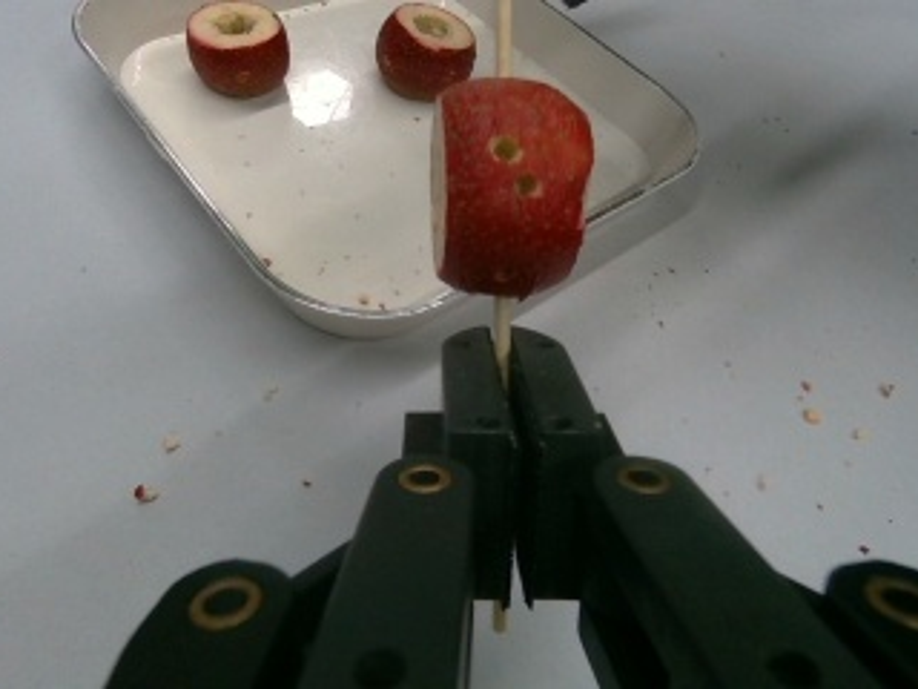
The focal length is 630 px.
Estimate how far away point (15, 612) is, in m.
0.107
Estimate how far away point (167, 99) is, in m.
0.185
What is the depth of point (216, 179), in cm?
16.9
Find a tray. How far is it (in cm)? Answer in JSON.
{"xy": [299, 162], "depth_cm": 17.8}
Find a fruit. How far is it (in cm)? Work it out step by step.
Location: (242, 70)
Endpoints: (187, 48), (288, 48)
Apparent size = 288 - 187 = 101 px
True size ≈ 2.8 cm
Distance from the camera = focal length · true size / apparent size = 630 · 2.8 / 101 = 17.5 cm
